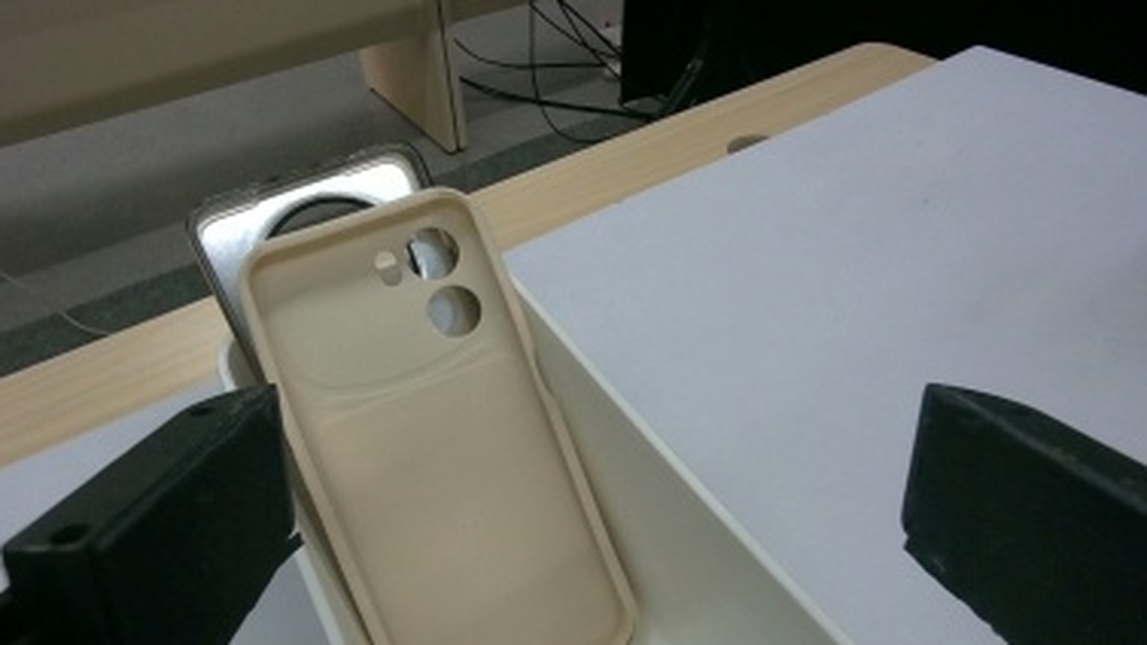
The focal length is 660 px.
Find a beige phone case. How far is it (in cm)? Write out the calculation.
Location: (448, 488)
Endpoints: (313, 509), (557, 414)
Size in pixels = √((557 - 313)² + (509 - 414)²) = 262 px
Real size ≈ 8.2 cm
Depth = focal length · real size / size in pixels = 660 · 8.2 / 262 = 20.7 cm
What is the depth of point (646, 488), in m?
0.187
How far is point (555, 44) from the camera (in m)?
2.119
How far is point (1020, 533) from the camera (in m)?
0.075
